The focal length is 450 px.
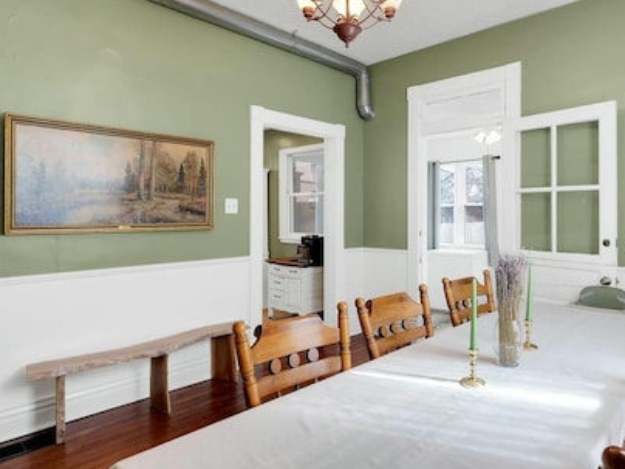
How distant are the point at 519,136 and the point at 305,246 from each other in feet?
9.70

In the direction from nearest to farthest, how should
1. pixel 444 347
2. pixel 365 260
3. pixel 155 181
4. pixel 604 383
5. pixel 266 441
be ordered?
pixel 266 441 < pixel 604 383 < pixel 444 347 < pixel 155 181 < pixel 365 260

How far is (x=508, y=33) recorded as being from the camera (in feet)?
11.6

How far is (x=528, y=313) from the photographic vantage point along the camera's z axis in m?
1.81

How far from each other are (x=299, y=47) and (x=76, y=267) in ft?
8.17

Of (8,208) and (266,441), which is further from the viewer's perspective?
(8,208)

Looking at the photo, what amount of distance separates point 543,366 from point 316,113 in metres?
3.37

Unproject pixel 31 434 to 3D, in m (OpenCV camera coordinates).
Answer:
(-1.60, 1.15, 2.89)

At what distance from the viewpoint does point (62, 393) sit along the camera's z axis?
2.78m

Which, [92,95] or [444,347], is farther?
[92,95]

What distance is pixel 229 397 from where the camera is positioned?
3312mm

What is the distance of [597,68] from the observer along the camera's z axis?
120 inches

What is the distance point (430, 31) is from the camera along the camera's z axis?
3.79 meters

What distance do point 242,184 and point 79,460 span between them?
2119mm

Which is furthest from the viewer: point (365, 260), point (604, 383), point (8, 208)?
point (365, 260)

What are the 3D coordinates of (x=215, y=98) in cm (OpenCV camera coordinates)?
(-75, -110, 367)

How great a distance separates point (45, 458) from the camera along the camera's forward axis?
2.61 meters

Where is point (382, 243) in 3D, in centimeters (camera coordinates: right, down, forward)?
(77, 9, 472)

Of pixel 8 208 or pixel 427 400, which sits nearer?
pixel 427 400

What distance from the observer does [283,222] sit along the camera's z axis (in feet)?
21.9

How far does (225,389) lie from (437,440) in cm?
264

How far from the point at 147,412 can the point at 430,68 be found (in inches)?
145

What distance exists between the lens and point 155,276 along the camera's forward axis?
3.40 m
